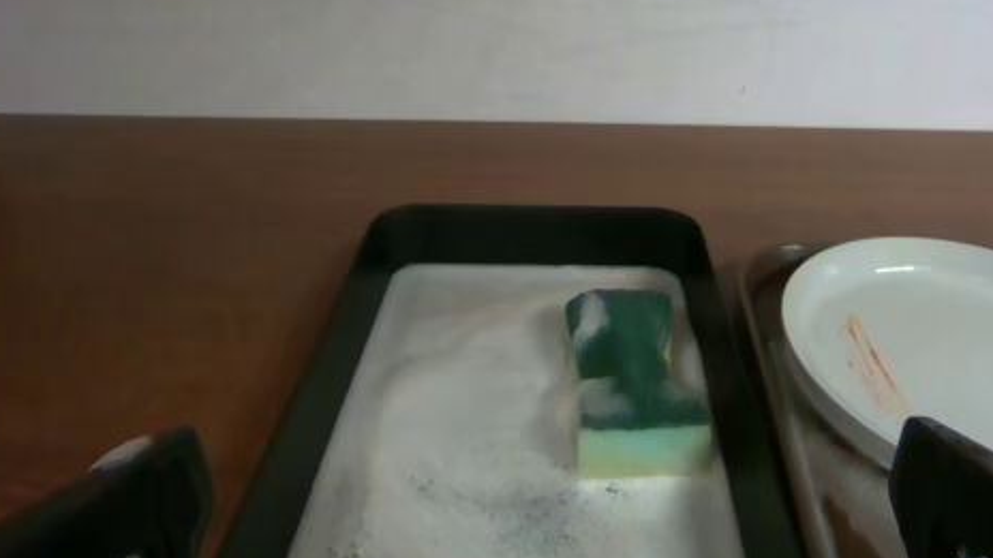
For the small tray at (857, 552), give the up-or-down offset from the gripper's boresight in the wrist image.
=> down: 16.0 cm
How far forward until the jaws are level with the small tray at (857, 552)?
=> 11.0 cm
State whether the small tray at (857, 552) appears left or right of the gripper.
=> right
How far across, left or right, is the green sponge from the jaws?
=> right: 3.6 cm
The green sponge: still ahead of the fingertips after they advance 8 cm in the direction they face? (Y/N)
=> Y
